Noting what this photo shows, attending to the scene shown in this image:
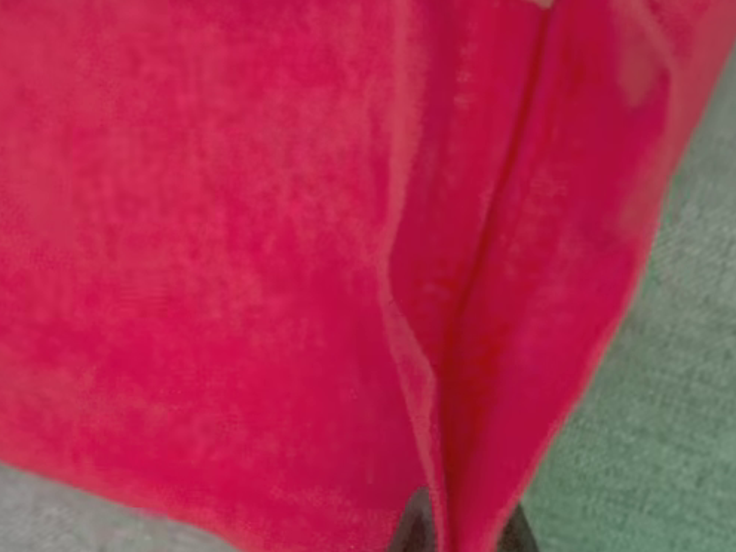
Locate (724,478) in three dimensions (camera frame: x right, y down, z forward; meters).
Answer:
(0.050, 0.027, 0.095)

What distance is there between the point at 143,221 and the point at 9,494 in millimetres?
50

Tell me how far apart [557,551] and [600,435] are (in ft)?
0.060

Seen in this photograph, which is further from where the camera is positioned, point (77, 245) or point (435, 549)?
point (77, 245)

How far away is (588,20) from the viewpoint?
3.86 inches

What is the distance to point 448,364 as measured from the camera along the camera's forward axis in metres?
0.099

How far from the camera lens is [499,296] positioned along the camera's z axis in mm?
98

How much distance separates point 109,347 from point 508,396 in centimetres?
6.2

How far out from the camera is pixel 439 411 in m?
0.096

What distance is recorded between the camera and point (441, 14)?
102 millimetres

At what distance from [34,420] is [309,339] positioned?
0.153 ft

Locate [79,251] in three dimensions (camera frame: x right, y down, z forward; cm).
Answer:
(-4.3, -0.3, 11.9)

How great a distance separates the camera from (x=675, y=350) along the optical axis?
0.324 ft

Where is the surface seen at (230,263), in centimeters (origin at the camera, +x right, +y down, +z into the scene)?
(-1.9, -0.2, 11.2)

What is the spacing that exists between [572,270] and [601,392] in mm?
19

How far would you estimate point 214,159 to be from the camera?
0.374 ft

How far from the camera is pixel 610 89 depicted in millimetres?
97

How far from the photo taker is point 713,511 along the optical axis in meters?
0.095

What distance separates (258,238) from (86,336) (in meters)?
0.031
